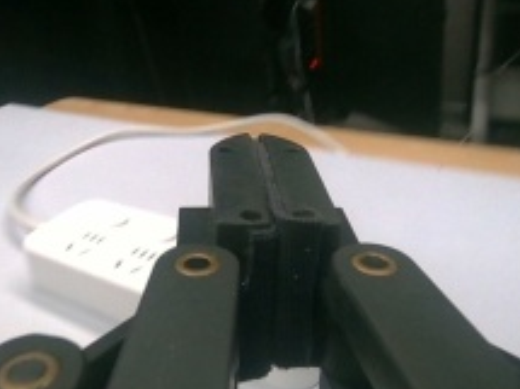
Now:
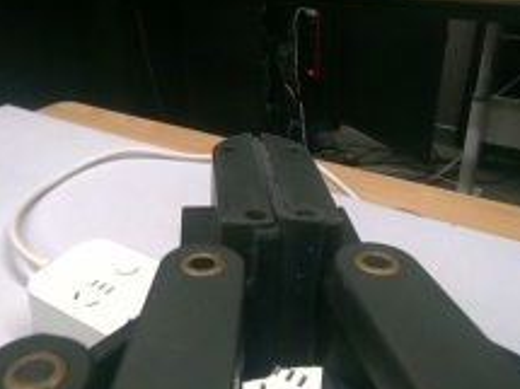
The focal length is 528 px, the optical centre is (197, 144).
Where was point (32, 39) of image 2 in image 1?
[35, 49]
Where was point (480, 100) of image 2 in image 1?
[484, 74]
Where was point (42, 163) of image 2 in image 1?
[43, 149]
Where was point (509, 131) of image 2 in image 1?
[516, 104]
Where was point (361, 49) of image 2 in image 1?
[363, 35]
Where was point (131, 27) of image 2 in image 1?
[132, 31]
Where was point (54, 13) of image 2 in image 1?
[54, 22]
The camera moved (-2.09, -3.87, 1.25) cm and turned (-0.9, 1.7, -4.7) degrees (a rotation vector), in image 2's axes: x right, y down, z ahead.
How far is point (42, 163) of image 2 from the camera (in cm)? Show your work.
Match in image 1: (43, 149)
Lens distortion: small
With the camera's turn undone = (43, 149) rotated by (0.9, -1.7, 4.7) degrees = (26, 127)
Disparity in y = 127 − 163 = -36 px
Pixels from centre = 127 − 144 = -17 px
Depth = (focal length × move down − pixels from centre × move ahead) / disparity = (528 × (-3.87) − (-17) × 1.25) / (-36) = (-2043.36 − (-21.25)) / (-36) = -2022.11 / (-36) = 56.2 cm
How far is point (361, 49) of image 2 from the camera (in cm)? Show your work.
Match in image 1: (363, 35)
Lens distortion: small
With the camera's turn undone = (363, 35) rotated by (0.9, -1.7, 4.7) degrees = (355, 41)
Disparity in y = 41 − 49 = -8 px, too small to triangulate
Estimated depth ≈ 213.1 cm
